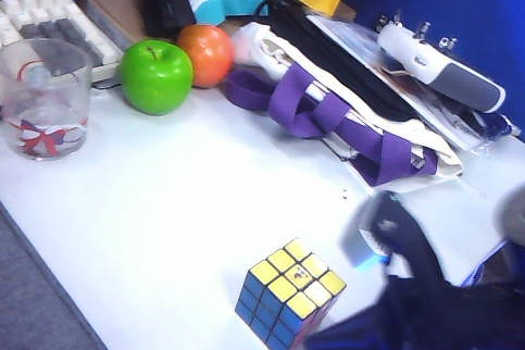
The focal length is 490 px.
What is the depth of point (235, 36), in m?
0.633
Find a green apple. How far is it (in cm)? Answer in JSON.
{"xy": [154, 76], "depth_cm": 52.2}
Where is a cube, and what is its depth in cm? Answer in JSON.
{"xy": [288, 296], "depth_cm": 36.0}
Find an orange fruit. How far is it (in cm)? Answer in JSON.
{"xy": [204, 54], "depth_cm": 58.1}
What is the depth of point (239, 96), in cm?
60.9
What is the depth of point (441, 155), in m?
0.591
